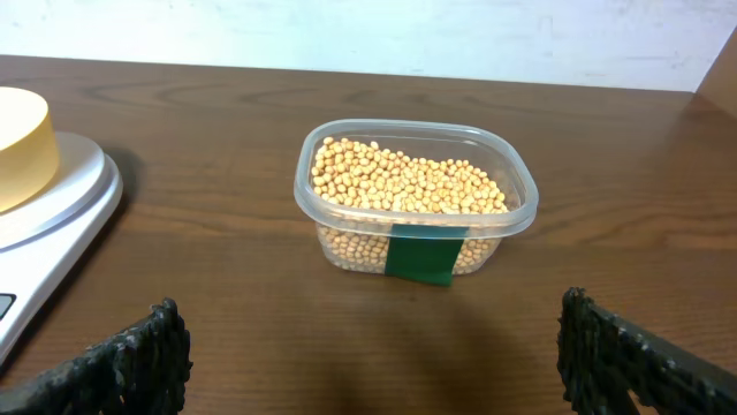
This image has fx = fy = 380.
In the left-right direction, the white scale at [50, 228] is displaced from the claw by twenty-one centimetres left.
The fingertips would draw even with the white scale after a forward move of fifteen centimetres.
